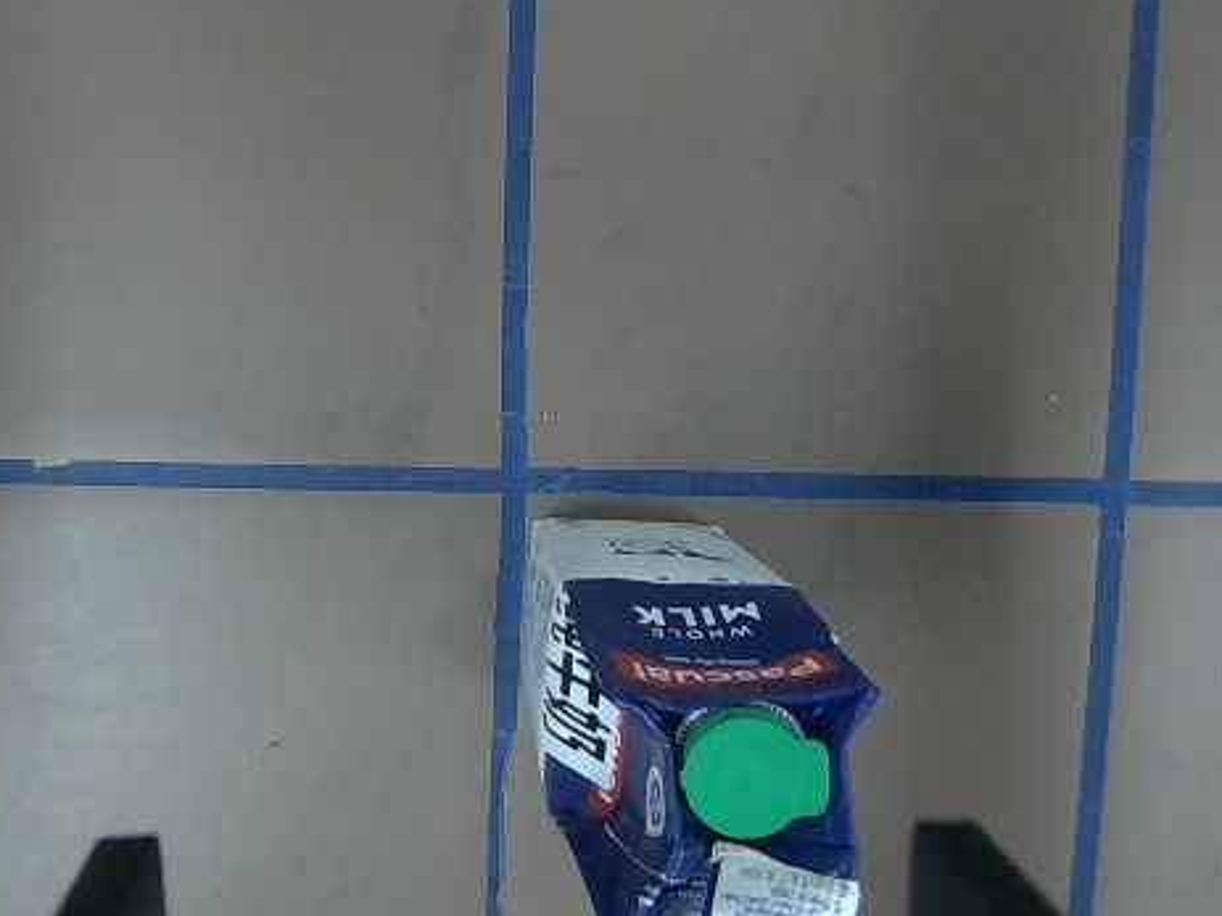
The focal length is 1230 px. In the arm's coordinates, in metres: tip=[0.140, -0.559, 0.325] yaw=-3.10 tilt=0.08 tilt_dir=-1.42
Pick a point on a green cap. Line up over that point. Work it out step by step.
Green cap: pixel (753, 774)
Spot straight below the gripper: (479, 531)
Error right in the picture ≈ 0.062 m
Error up in the picture ≈ -0.036 m
Picture right, in the arm's axes = (cos(yaw), sin(yaw)) = (cos(-3.10), sin(-3.10)) = (-0.999, -0.042)
Picture up, in the arm's axes = (-sin(yaw), cos(yaw)) = (0.042, -0.999)
Move = error right × picture right + error up × picture up = 0.062 × (-0.999, -0.042) + (-0.036) × (0.042, -0.999) = (-0.063, 0.033) m
New position = tip + move = (0.140, -0.559) + (-0.063, 0.033) = (0.077, -0.526) m
Distance to move = √((-0.063)² + 0.033²) = 0.071 m
Already lined up (within 0.02 m)? 0.071 ≥ 0.02, so no
